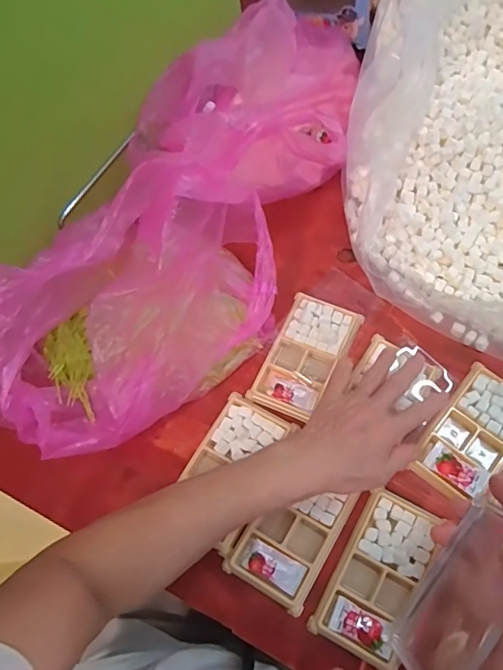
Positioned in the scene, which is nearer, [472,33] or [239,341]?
[239,341]

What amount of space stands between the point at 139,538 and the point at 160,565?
0.087ft

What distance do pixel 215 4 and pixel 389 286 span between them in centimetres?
41.3

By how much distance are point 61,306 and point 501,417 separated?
444 mm

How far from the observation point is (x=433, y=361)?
1.608 feet

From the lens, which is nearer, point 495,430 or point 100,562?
point 100,562

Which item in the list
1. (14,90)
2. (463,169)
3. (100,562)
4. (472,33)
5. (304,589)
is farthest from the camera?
(472,33)

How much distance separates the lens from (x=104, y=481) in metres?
0.494

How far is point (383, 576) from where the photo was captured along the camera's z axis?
41.3 centimetres

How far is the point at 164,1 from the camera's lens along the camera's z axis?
1.884 feet

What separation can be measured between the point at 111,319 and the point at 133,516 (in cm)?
18.6

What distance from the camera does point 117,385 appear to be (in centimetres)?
46.2

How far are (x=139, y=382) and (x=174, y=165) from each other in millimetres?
196

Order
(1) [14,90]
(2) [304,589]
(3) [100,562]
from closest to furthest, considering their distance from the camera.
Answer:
(3) [100,562] → (2) [304,589] → (1) [14,90]

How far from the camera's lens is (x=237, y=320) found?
537 mm

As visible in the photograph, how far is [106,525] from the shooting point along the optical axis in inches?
14.73

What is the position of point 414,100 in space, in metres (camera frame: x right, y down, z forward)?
(0.191, -0.272, 0.562)

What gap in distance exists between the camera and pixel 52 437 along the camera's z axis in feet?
1.605

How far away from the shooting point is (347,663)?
0.394 meters

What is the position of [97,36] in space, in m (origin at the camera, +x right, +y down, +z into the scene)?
(-0.154, -0.304, 0.533)

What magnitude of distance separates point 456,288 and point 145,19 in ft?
1.479

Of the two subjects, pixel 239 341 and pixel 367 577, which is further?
pixel 239 341

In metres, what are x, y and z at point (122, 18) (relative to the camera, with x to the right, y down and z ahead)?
(-0.132, -0.330, 0.545)
